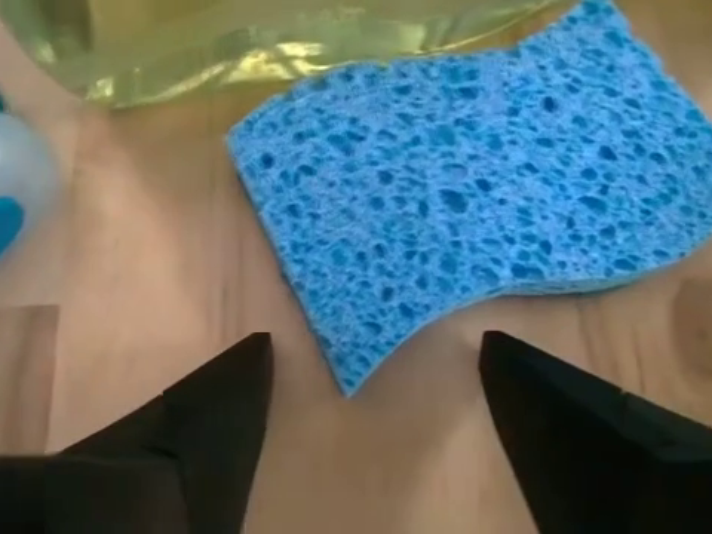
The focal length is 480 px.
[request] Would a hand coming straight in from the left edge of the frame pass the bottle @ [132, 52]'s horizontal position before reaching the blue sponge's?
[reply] yes
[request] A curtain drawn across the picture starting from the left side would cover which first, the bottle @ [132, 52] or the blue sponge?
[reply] the bottle
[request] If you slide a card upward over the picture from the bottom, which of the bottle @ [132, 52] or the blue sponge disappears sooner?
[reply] the blue sponge
